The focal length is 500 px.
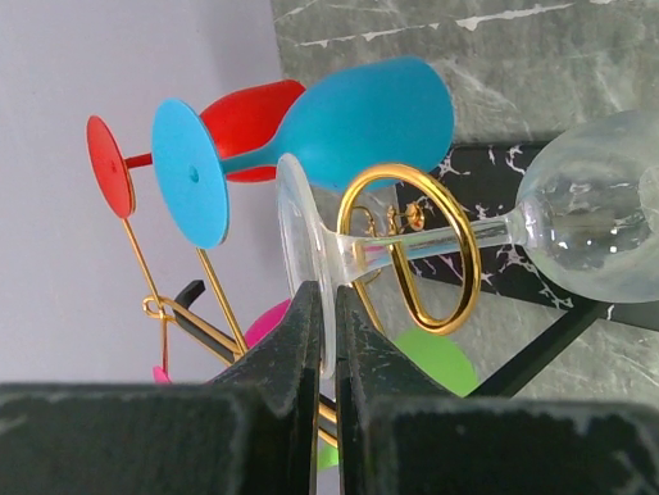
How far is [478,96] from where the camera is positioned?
0.43 meters

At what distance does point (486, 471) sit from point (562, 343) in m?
0.25

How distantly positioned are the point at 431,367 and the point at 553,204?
0.22m

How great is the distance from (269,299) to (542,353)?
1.613 feet

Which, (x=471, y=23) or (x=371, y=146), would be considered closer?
(x=371, y=146)

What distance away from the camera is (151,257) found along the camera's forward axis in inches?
22.91

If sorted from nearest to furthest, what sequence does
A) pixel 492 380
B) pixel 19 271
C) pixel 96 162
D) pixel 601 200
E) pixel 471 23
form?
pixel 601 200 < pixel 492 380 < pixel 96 162 < pixel 471 23 < pixel 19 271

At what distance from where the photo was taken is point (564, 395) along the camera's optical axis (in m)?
0.47

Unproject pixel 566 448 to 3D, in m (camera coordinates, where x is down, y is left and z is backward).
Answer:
(0.013, -0.015, -0.032)

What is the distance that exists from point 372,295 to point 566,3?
1.296 feet

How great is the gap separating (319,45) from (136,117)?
0.22 m

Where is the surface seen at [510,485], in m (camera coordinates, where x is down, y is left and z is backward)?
(0.014, -0.011, -0.030)

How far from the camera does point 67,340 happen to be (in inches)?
21.18

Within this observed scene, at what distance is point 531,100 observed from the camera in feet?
1.29

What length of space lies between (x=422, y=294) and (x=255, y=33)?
369mm

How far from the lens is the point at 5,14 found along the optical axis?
442mm

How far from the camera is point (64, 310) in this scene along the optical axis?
531 mm

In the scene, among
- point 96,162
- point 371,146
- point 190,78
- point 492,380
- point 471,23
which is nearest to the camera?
point 492,380

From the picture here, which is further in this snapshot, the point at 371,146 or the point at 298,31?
the point at 298,31

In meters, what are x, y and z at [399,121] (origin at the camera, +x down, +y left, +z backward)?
(-0.075, -0.041, -0.294)

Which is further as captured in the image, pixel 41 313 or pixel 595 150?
pixel 41 313

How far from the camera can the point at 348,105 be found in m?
0.28

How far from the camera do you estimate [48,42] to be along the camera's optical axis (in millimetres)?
468
